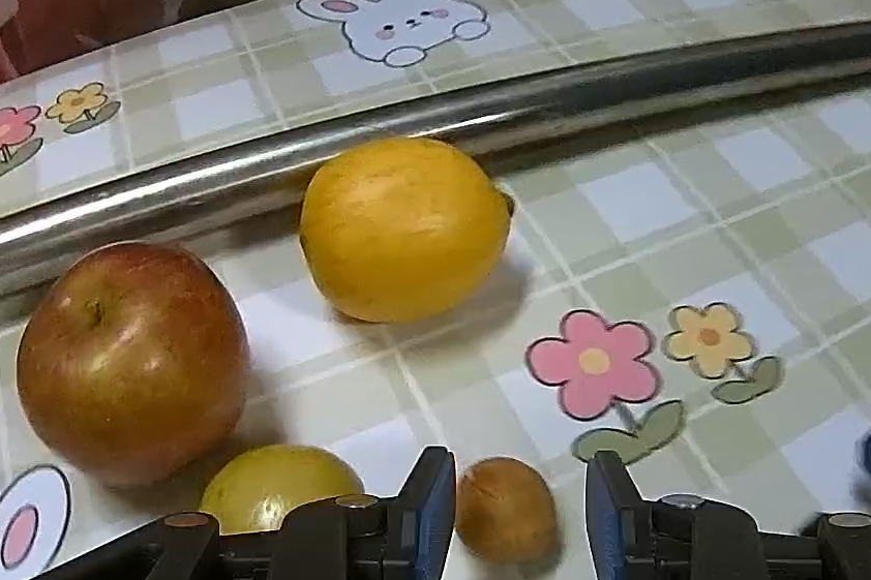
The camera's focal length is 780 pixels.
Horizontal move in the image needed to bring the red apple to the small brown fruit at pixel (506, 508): right.
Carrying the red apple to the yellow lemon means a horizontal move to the right in the frame.
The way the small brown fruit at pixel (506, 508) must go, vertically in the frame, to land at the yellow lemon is up.
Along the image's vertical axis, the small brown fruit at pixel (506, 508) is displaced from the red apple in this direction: down.
